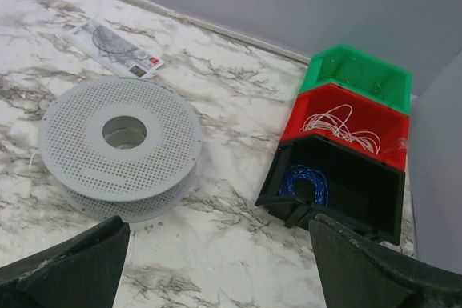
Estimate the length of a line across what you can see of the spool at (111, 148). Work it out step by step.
Actual span ≈ 18.9 cm
Edge pixels: (39, 146), (199, 152)
Apparent span = sqrt((199 - 39)^2 + (152 - 146)^2) = 160 px
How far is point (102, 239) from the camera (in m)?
0.12
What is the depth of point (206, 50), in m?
0.62
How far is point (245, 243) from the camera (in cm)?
43.0
